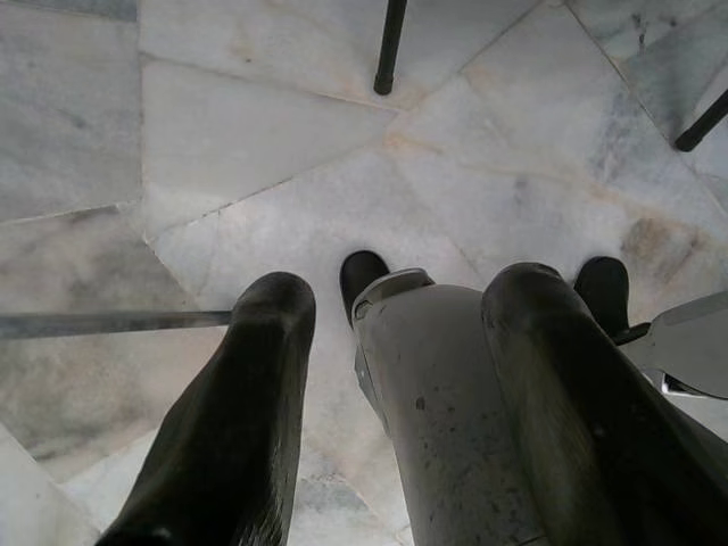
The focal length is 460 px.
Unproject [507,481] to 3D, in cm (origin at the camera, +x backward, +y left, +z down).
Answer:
(-8.7, -2.8, 4.0)

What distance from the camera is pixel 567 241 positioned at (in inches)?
23.48

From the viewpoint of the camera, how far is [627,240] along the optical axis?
0.599 meters

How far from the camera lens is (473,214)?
0.590 m

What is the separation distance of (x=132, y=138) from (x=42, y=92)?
12.1 cm

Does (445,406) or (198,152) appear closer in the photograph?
(445,406)

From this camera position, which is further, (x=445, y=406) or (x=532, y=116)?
(x=532, y=116)

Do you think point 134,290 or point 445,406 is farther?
point 134,290

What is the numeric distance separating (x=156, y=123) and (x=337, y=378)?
1.304 ft

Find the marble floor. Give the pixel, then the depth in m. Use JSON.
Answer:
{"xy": [229, 124], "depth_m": 0.567}

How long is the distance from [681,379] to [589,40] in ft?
1.462

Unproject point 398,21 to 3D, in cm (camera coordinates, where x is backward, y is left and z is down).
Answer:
(-48.3, -3.5, -27.3)

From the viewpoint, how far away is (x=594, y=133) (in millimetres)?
590

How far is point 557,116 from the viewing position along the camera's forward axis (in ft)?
1.926

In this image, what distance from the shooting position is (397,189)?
58.3cm

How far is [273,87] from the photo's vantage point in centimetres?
56.7

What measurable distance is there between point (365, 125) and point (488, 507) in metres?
0.544

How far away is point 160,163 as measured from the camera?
1.858 feet
